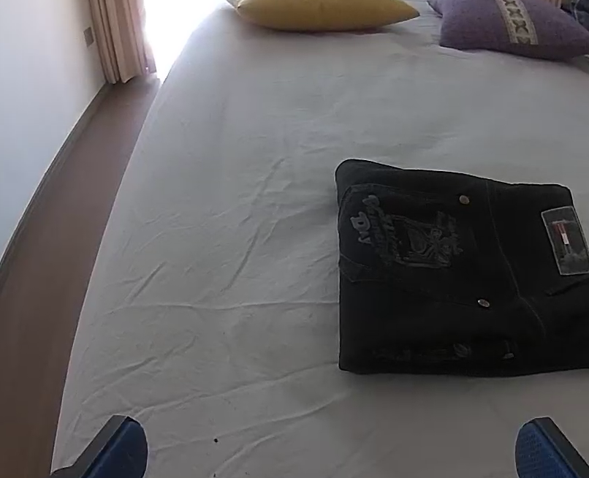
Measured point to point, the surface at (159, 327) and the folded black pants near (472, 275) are 11 in apart.
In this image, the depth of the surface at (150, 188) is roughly 21 in.
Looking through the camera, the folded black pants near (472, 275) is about 15 in away.
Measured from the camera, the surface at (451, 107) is 28 in away.
